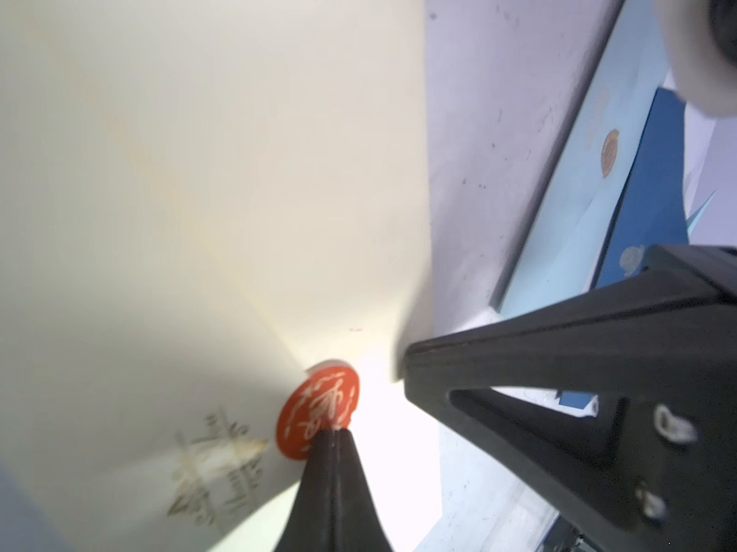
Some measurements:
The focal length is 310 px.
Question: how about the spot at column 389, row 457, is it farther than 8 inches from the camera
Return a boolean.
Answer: false

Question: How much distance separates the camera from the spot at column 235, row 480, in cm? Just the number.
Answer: 8.1

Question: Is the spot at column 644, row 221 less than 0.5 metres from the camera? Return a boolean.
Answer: true

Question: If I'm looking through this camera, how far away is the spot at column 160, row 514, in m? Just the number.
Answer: 0.069

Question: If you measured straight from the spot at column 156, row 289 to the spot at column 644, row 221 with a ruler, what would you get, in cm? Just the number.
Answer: 31.0

